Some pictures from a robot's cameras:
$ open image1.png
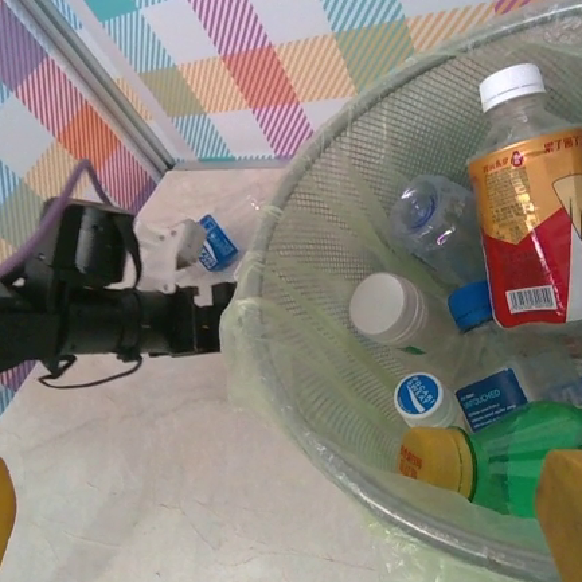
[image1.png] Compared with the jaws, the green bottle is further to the right in the image.
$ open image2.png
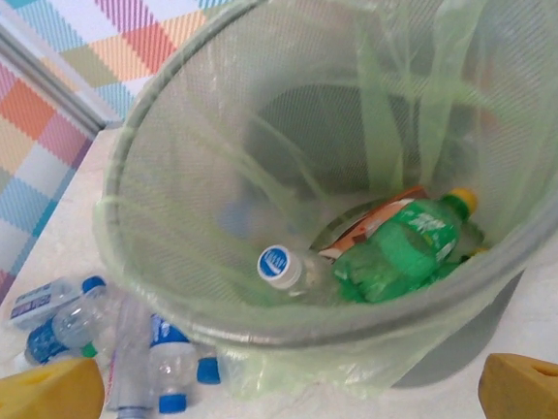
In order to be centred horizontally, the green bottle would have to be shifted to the left.
